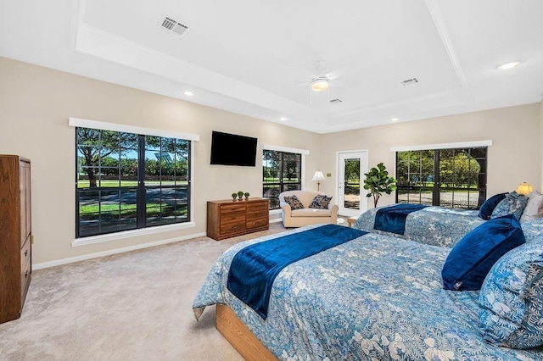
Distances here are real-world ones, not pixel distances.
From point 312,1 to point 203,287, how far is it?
8.86ft

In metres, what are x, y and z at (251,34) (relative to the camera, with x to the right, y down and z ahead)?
(-0.23, -1.68, 2.74)

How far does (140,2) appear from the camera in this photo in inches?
90.0

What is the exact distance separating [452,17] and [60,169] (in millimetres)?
4828

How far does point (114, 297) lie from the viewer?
2.45 metres

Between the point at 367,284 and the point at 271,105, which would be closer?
the point at 367,284

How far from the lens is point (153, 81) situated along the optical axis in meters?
3.56

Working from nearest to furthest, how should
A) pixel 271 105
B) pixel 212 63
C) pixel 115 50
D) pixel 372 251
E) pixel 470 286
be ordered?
pixel 470 286, pixel 372 251, pixel 115 50, pixel 212 63, pixel 271 105

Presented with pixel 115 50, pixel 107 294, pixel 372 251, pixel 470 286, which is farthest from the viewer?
pixel 115 50

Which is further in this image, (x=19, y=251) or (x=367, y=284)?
(x=19, y=251)

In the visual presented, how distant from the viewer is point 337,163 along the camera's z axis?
7.14 metres

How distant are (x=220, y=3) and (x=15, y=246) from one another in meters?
2.86

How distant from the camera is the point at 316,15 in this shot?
242 centimetres

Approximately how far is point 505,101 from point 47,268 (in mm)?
7674

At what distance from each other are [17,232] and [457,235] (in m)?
4.81

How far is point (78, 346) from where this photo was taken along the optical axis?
1.78 meters

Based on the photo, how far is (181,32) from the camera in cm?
274

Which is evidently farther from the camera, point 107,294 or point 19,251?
point 107,294

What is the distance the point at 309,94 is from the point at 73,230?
4.47 m

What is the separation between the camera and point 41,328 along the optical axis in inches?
77.2

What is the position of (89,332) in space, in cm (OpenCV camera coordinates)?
(-147, 123, 193)

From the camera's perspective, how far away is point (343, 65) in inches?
137

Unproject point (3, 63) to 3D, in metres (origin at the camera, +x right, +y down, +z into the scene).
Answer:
(-3.23, -1.41, 2.89)
